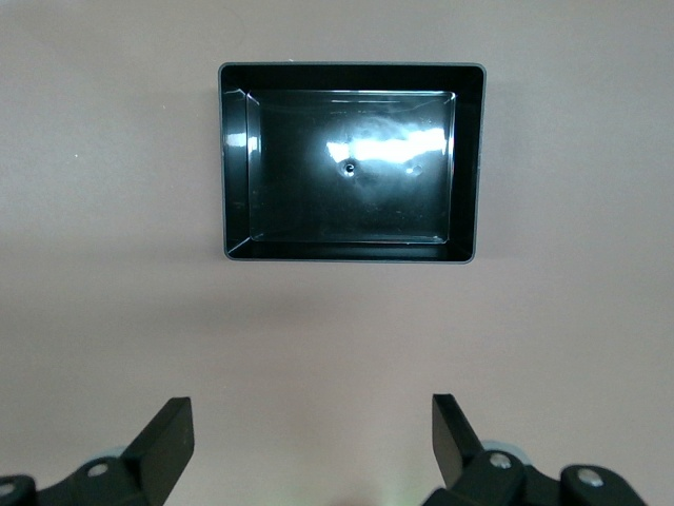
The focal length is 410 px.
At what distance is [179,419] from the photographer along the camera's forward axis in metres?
0.137

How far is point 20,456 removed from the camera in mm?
702

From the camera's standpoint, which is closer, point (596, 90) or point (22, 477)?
point (22, 477)

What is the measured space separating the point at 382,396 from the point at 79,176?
0.583 meters

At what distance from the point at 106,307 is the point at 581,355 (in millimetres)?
758

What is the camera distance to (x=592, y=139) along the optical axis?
58.1 cm

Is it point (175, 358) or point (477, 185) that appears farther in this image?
point (175, 358)

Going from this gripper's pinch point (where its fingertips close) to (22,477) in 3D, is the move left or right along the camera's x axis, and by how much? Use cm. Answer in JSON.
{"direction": "left", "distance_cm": 6.7}

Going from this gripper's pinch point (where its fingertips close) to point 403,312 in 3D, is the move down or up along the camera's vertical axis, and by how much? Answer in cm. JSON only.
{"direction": "down", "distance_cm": 3.0}

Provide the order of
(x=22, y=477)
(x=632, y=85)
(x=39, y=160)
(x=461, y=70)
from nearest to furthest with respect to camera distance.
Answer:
1. (x=22, y=477)
2. (x=461, y=70)
3. (x=632, y=85)
4. (x=39, y=160)

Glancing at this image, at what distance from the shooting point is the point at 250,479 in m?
0.693

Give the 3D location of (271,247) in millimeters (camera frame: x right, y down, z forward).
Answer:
(-100, -11, 599)

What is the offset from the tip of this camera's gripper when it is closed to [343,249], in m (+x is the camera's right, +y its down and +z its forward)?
(0.017, -0.068, 0.440)

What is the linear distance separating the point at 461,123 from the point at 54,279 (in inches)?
26.24

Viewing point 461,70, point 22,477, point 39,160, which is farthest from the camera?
point 39,160

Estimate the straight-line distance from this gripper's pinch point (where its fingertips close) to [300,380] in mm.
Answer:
519

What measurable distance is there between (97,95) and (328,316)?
1.563 feet

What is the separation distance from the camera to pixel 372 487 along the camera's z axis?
2.257ft

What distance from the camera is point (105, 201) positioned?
2.034 ft

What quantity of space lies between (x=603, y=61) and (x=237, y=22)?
51.7cm

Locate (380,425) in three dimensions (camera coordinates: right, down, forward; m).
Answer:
(0.067, 0.280, 0.668)

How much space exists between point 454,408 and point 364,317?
0.508m

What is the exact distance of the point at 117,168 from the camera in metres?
0.611

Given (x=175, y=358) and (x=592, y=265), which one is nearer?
(x=592, y=265)

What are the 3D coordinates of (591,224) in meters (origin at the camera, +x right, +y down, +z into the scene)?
(0.374, -0.046, 0.601)

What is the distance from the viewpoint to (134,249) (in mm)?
632

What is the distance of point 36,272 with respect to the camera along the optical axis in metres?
0.642
